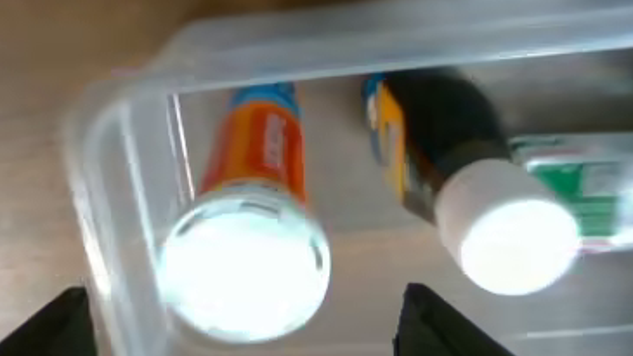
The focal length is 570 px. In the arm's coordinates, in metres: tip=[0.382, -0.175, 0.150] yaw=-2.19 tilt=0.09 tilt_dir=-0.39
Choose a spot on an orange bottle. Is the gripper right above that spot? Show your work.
Orange bottle: pixel (241, 257)
Where the gripper would land: (248, 253)
Gap right in the picture: about -0.002 m
Gap up in the picture: about -0.001 m
Picture right, in the arm's axes = (cos(yaw), sin(yaw)) = (cos(-2.19), sin(-2.19)) = (-0.580, -0.814)
Picture up, in the arm's axes = (-sin(yaw), cos(yaw)) = (0.814, -0.580)
Move = gap right * picture right + gap up * picture up = -0.002 * (-0.580, -0.814) + (-0.001) * (0.814, -0.580) = (0.000, 0.002) m
New position = tip + move = (0.382, -0.175) + (0.000, 0.002) = (0.382, -0.173) m
Distance to move = sqrt(0.000^2 + 0.002^2) = 0.002 m
Lined up (within 0.02 m)? 0.002 < 0.02, so yes
